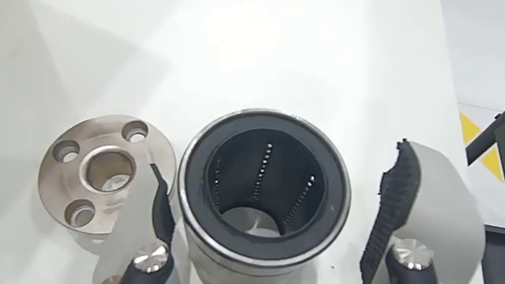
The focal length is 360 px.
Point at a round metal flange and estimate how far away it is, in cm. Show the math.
Position in the image: (88, 168)
Opposite edges: (47, 210), (159, 131)
Span in pixels = √((159 - 47)² + (210 - 131)²) = 137 px
Actual span ≈ 5.6 cm
Depth = focal length · actual span / span in pixels = 360 · 5.6 / 137 = 14.7 cm
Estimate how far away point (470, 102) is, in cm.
108.5
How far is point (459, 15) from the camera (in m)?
1.29
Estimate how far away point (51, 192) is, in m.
0.15
